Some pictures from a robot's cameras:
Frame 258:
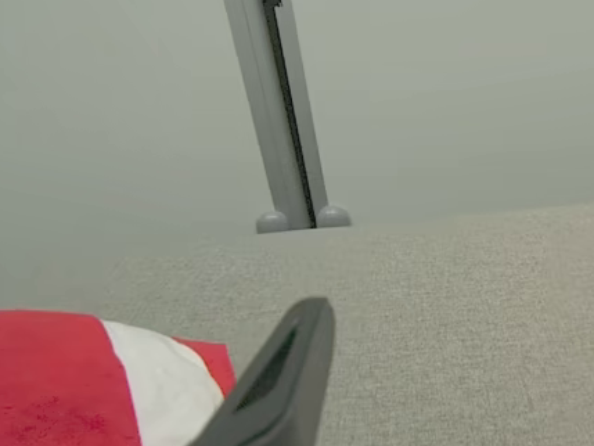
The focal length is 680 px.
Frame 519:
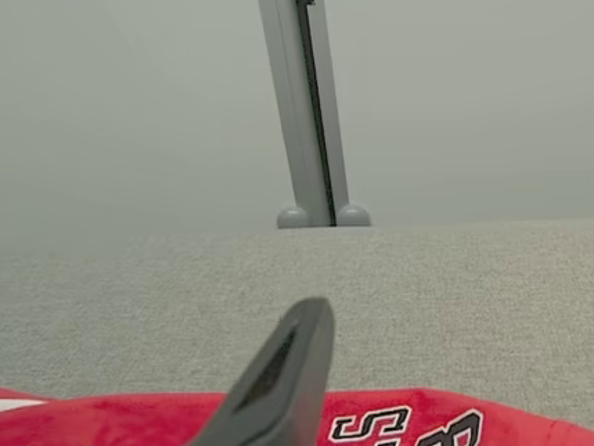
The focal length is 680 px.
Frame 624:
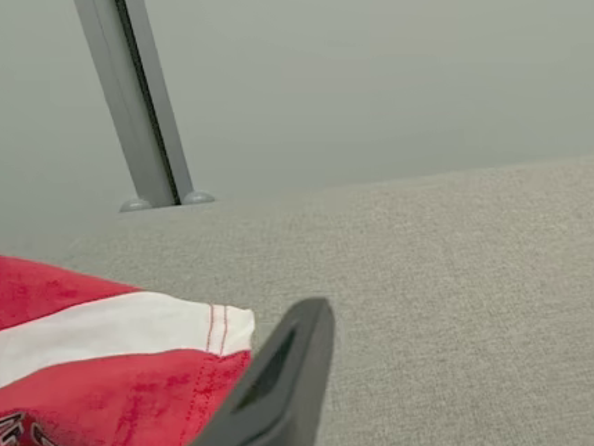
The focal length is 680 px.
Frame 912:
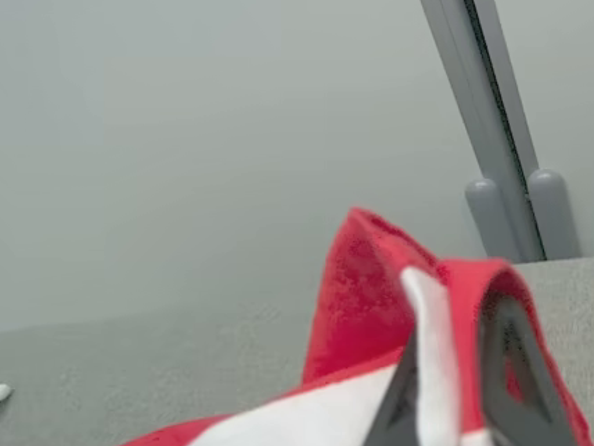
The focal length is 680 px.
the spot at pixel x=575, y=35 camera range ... 60 cm.
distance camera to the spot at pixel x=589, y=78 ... 62 cm.
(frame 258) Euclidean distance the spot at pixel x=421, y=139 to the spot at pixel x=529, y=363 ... 51 cm.
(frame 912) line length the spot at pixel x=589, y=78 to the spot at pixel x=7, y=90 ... 66 cm.
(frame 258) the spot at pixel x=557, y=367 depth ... 29 cm.
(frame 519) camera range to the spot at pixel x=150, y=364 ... 35 cm.
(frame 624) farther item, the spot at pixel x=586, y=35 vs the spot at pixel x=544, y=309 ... The spot at pixel x=586, y=35.
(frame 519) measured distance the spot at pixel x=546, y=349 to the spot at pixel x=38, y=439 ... 21 cm.
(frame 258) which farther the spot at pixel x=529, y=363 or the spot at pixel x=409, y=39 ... The spot at pixel x=409, y=39.
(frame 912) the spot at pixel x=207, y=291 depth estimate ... 102 cm.
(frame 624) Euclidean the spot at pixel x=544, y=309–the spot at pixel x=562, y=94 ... 56 cm.
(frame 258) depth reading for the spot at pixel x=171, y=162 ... 83 cm.
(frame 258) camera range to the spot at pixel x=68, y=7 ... 77 cm.
